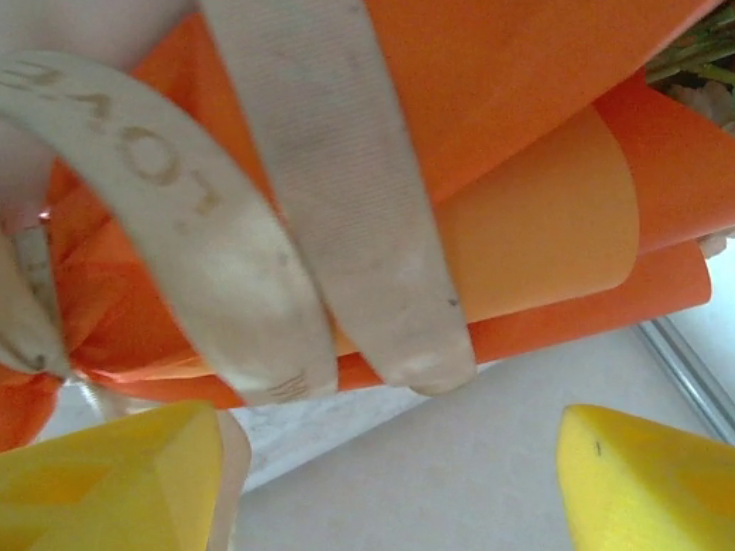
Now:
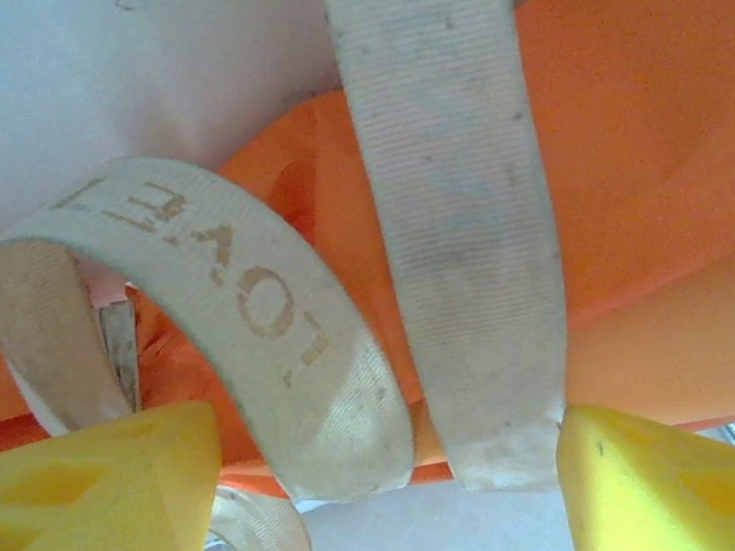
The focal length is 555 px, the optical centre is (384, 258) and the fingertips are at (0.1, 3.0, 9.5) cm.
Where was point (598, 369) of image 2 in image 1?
[474, 247]
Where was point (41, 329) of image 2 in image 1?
out of view
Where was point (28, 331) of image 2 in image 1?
out of view
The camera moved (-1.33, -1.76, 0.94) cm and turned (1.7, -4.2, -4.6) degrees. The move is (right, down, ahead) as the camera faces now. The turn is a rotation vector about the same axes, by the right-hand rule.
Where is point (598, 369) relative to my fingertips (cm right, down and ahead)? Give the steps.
In image 1: (474, 247)
Lens distortion: small
Without the rotation = (474, 247) rotated by (-1.7, 4.2, 4.6) degrees = (516, 272)
Shift in y = 272 - 369 = -97 px
Pixels from centre = 272 - 258 = 14 px
Depth = (focal length × move down - pixels from centre × move ahead) / shift = (555 × (-1.76) - 14 × 0.94) / (-97) = (-976.8 - 13.16) / (-97) = -989.96 / (-97) = 10.2 cm
Right of the camera = (x - centre x) × depth / focal length = (598 - 384) × 10.2 / 555 = 3.9 cm
Down from the camera = (y - centre y) × depth / focal length = (369 - 258) × 10.2 / 555 = 2.0 cm
Offset = (right, down, depth) - fingertips = (3.9, 2.0, 10.2) - (0.1, 3.0, 9.5) = (3.8, -1.0, 0.7) cm
Between the fingers? maybe
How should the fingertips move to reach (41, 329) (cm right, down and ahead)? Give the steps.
In image 1: out of view, so can't triangulate
Estimated depth ≈ 8.4 cm
Right of the camera = (x - centre x) × depth / focal length = (41 - 384) × 8.4 / 555 = -5.2 cm
Down from the camera = (y - centre y) × depth / focal length = (329 - 258) × 8.4 / 555 = 1.1 cm
Offset = (right, down, depth) - fingertips = (-5.2, 1.1, 8.4) - (0.1, 3.0, 9.5) = (-5.3, -1.9, -1.1) cm
Between the fingers? no
